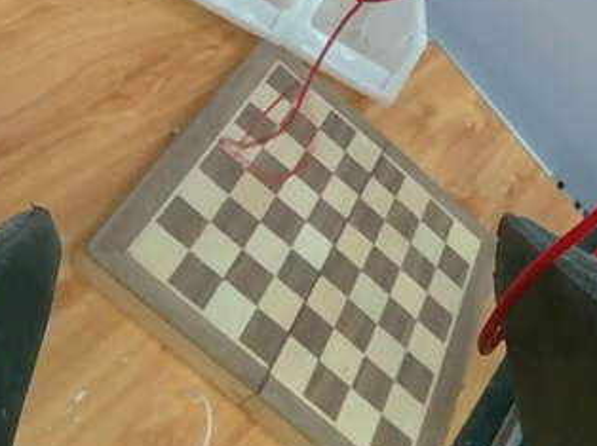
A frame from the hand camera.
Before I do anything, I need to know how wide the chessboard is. Approx. 28.2 centimeters.
